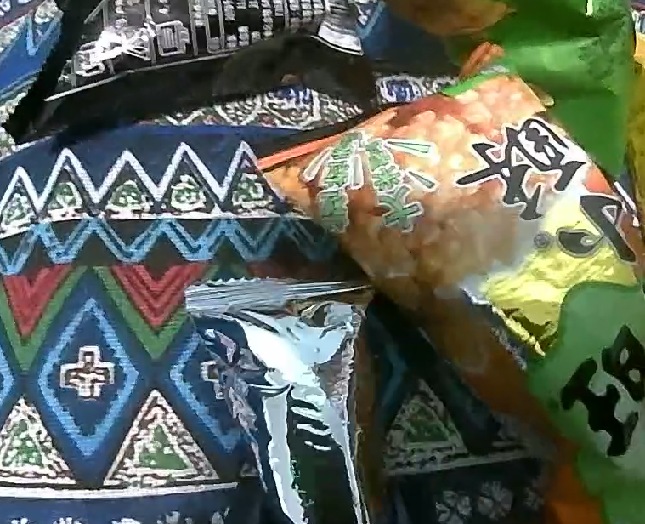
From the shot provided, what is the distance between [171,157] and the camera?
5.74 inches

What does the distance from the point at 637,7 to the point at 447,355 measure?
0.195 meters

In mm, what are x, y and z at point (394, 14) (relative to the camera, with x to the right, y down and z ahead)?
(26, -93, 178)

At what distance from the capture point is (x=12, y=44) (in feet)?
0.548

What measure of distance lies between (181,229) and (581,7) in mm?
130

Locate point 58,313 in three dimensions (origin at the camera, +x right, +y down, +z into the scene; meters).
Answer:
(-0.070, 0.011, 0.125)

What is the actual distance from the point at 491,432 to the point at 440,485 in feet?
0.070

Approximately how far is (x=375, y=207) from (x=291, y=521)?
0.074 metres

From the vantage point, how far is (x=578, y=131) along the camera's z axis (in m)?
0.159

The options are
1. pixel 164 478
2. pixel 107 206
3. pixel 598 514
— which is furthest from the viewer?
pixel 107 206

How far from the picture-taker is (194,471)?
11.9cm

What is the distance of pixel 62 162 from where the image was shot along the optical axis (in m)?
0.139

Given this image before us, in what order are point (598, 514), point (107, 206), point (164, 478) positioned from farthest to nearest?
point (107, 206) → point (164, 478) → point (598, 514)

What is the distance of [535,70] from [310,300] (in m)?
0.107

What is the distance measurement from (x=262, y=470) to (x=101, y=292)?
0.064 m

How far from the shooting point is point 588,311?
94 millimetres

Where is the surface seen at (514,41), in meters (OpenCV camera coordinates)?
(0.057, -0.069, 0.141)

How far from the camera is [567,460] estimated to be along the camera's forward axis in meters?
0.098

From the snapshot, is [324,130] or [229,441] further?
[324,130]

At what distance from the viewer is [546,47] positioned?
0.139m

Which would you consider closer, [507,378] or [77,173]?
[507,378]

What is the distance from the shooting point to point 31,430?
11.4 centimetres
